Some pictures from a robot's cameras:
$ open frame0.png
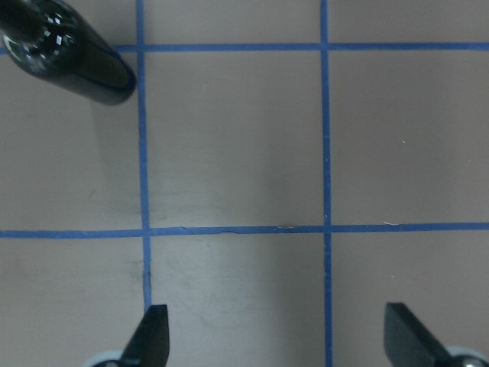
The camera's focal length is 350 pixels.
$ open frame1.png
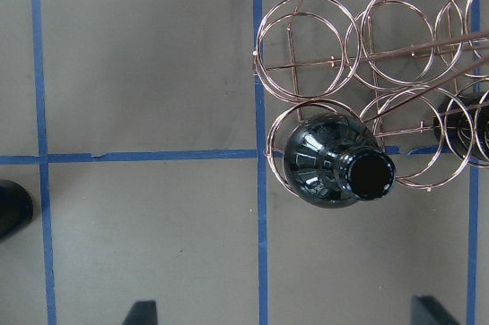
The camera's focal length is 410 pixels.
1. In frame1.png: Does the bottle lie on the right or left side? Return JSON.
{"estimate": "right"}
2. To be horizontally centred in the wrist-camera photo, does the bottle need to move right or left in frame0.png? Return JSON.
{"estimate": "right"}
